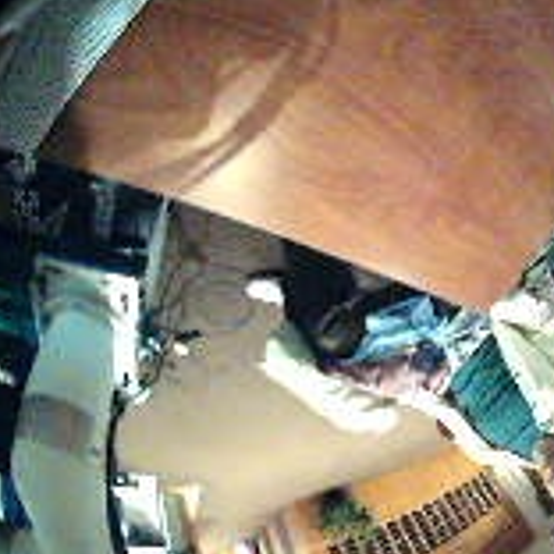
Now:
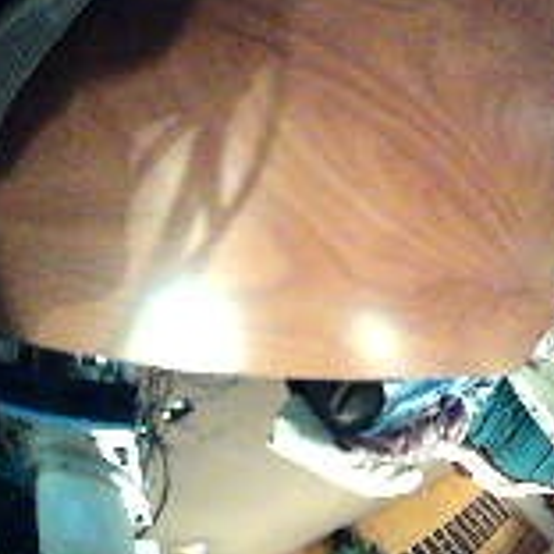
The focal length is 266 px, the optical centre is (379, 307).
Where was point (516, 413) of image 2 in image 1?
[501, 378]
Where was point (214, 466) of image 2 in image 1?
[218, 405]
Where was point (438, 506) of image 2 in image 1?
[434, 481]
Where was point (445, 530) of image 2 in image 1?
[435, 506]
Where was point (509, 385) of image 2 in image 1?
[497, 347]
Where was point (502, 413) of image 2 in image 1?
[486, 374]
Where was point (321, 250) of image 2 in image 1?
[262, 130]
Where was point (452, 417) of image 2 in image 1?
[435, 367]
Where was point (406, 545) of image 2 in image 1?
[396, 514]
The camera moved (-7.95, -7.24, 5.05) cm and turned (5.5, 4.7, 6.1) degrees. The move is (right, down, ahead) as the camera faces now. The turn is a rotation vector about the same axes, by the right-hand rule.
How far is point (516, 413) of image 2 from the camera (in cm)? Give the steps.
Same point in image 1: (501, 378)
Lens distortion: too large to triangulate
Estimated depth ≈ 73.2 cm
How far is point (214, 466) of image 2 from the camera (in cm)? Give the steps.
Same point in image 1: (218, 405)
Lens distortion: too large to triangulate
Estimated depth ≈ 123.0 cm
